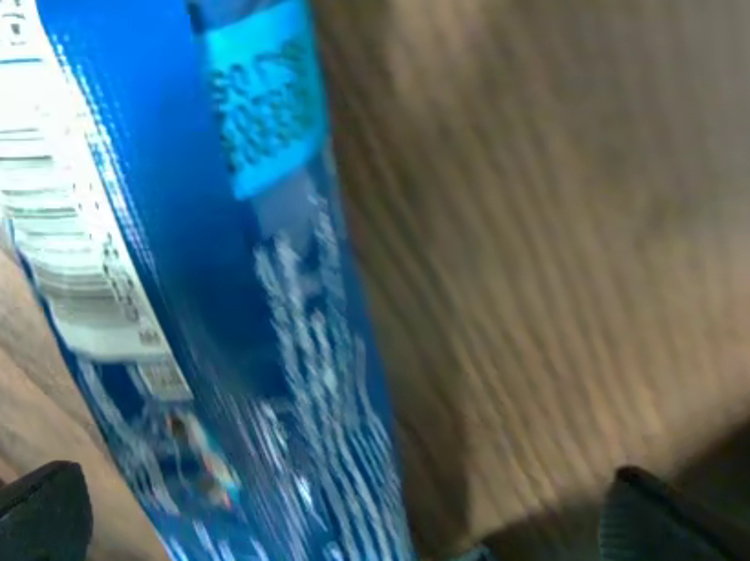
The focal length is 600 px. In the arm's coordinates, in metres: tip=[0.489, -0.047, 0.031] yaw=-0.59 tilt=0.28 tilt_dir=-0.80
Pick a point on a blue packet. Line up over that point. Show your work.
Blue packet: pixel (127, 68)
Where the gripper would land: (333, 492)
Error right in the picture ≈ -0.021 m
Error up in the picture ≈ 0.066 m
Picture right, in the arm's axes = (cos(yaw), sin(yaw)) = (cos(-0.59), sin(-0.59)) = (0.831, -0.556)
Picture up, in the arm's axes = (-sin(yaw), cos(yaw)) = (0.556, 0.831)
Move = error right × picture right + error up × picture up = -0.021 × (0.831, -0.556) + 0.066 × (0.556, 0.831) = (0.019, 0.067) m
Target = tip + move = (0.489, -0.047) + (0.019, 0.067) = (0.508, 0.020) m
Length of the move = √(0.019² + 0.067²) = 0.070 m
Lined up before moving (within 0.02 m)? 0.070 ≥ 0.02, so no
